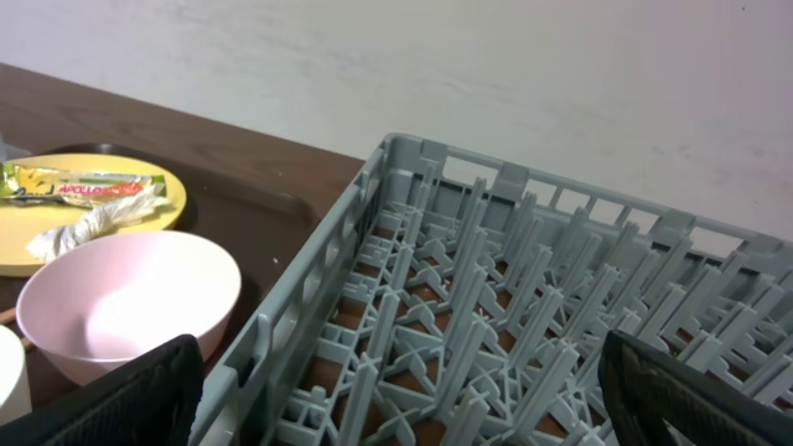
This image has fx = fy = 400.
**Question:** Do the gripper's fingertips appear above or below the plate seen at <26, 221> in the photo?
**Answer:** below

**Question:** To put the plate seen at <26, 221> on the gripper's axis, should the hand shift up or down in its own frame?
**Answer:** down

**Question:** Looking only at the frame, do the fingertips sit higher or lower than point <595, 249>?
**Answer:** lower

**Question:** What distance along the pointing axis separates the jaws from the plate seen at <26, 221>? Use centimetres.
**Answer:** 23.9

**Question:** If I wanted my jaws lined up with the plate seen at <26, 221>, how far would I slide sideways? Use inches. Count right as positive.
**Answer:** -12.5

